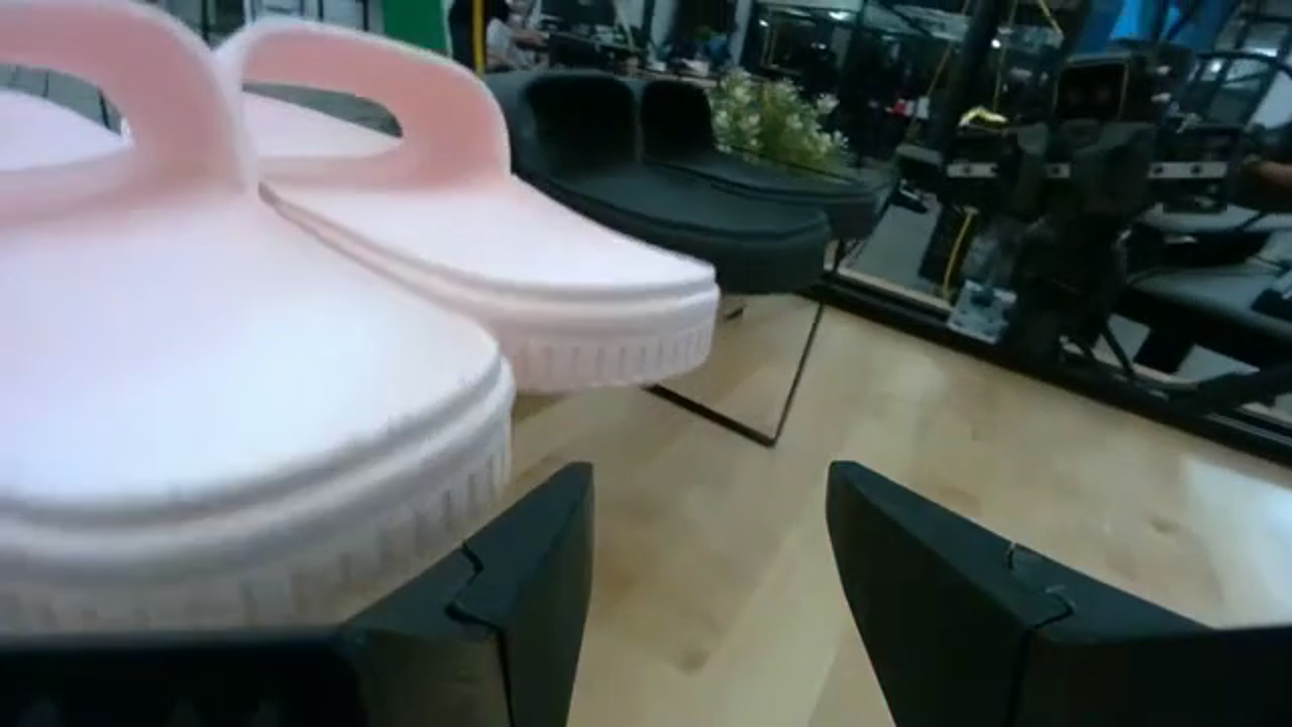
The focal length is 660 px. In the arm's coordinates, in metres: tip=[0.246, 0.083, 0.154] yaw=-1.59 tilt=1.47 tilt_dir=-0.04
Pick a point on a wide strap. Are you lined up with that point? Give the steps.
Wide strap: pixel (289, 51)
Spot straight below the gripper: (711, 483)
Gap right in the image ≈ -0.126 m
Gap up in the image ≈ 0.118 m
Image right, in the arm's axes = (cos(yaw), sin(yaw)) = (cos(-1.59), sin(-1.59)) = (-0.019, -1.000)
Image up, in the arm's axes = (-sin(yaw), cos(yaw)) = (1.000, -0.019)
Move = gap right × image right + gap up × image up = -0.126 × (-0.019, -1.000) + 0.118 × (1.000, -0.019) = (0.120, 0.124) m
Target = tip + move = (0.246, 0.083) + (0.120, 0.124) = (0.366, 0.207) m
Distance to move = √(0.120² + 0.124²) = 0.173 m
Lined up (within 0.02 m)? 0.173 ≥ 0.02, so no
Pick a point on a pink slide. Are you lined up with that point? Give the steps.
Pink slide: pixel (594, 303)
Spot straight below the gripper: (711, 483)
Gap right in the image ≈ -0.025 m
Gap up in the image ≈ 0.046 m
Image right, in the arm's axes = (cos(yaw), sin(yaw)) = (cos(-1.59), sin(-1.59)) = (-0.019, -1.000)
Image up, in the arm's axes = (-sin(yaw), cos(yaw)) = (1.000, -0.019)
Move = gap right × image right + gap up × image up = -0.025 × (-0.019, -1.000) + 0.046 × (1.000, -0.019) = (0.046, 0.024) m
Target = tip + move = (0.246, 0.083) + (0.046, 0.024) = (0.292, 0.107) m
Distance to move = √(0.046² + 0.024²) = 0.052 m
Lined up (within 0.02 m)? 0.052 ≥ 0.02, so no
